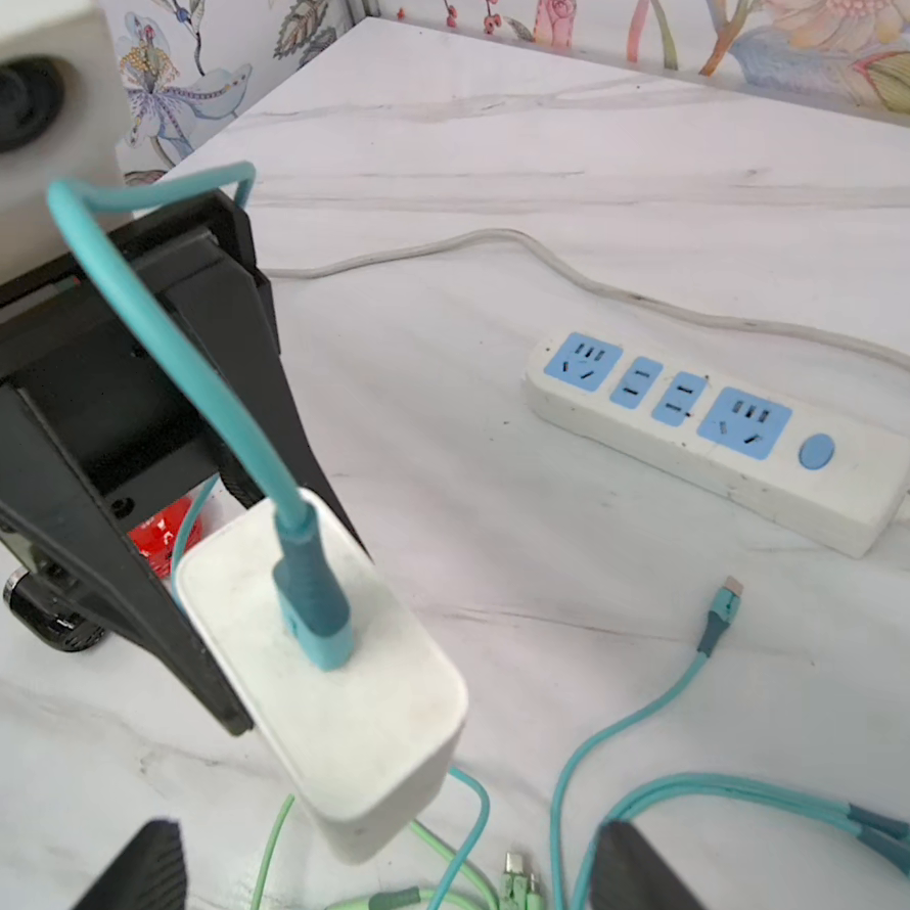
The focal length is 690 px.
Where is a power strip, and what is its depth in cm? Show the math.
Position in the image: (718, 438)
Edges: (701, 486), (740, 382)
Size in the image = sqrt((740 - 701)^2 + (486 - 382)^2) = 111 px
Actual size ≈ 5.4 cm
Depth = focal length * actual size / size in the image = 690 * 5.4 / 111 = 33.6 cm
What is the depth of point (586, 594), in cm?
34.9
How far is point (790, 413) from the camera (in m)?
0.341
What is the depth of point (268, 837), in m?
0.330
